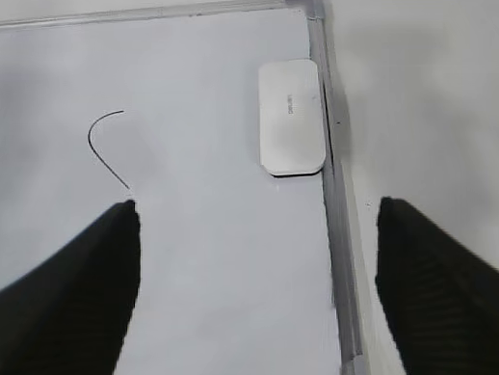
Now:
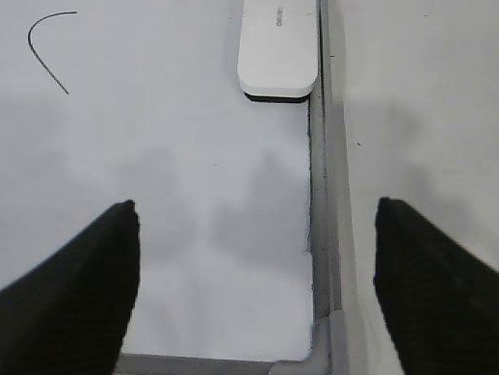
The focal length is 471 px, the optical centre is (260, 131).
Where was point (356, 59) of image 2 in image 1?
[358, 126]
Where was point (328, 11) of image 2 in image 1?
[330, 81]
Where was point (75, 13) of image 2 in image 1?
[123, 111]
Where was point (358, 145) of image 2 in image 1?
[366, 207]
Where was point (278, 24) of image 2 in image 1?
[290, 112]
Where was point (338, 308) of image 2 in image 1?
[360, 353]
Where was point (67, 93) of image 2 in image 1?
[128, 188]
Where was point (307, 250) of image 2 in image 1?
[332, 307]
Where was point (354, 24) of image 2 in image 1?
[354, 92]
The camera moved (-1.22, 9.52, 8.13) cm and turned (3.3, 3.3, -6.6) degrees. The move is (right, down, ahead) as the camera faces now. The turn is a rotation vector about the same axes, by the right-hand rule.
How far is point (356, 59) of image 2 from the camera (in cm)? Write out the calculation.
In image 1: (358, 126)
Lens distortion: small
Without the rotation = (358, 126) rotated by (-3.3, -3.3, 6.6) degrees = (329, 163)
Disparity in y = 163 - 59 = 104 px
Pixels from centre = 163 - 131 = 32 px
Depth = (focal length · move down - pixels from centre · move ahead) / disparity = (471 · 9.52 - 32 · 8.13) / 104 = (4483.92 - 260.16) / 104 = 4223.76 / 104 = 40.6 cm
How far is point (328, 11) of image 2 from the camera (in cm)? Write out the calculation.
In image 1: (330, 81)
Lens distortion: small
Without the rotation = (330, 81) rotated by (-3.3, -3.3, 6.6) degrees = (306, 115)
Disparity in y = 115 - 11 = 104 px
Pixels from centre = 115 - 131 = -16 px
Depth = (focal length · move down - pixels from centre · move ahead) / disparity = (471 · 9.52 - (-16) · 8.13) / 104 = (4483.92 - (-130.08)) / 104 = 4614 / 104 = 44.4 cm
